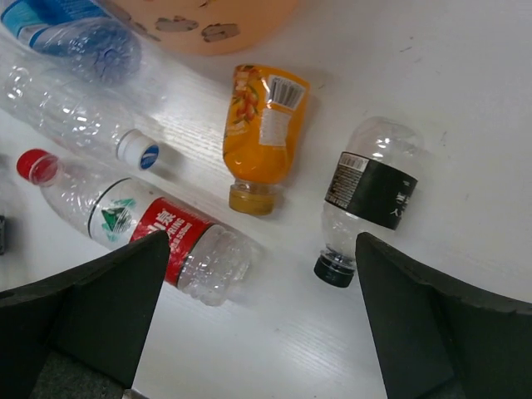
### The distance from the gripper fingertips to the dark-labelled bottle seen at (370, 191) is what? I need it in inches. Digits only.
4.6

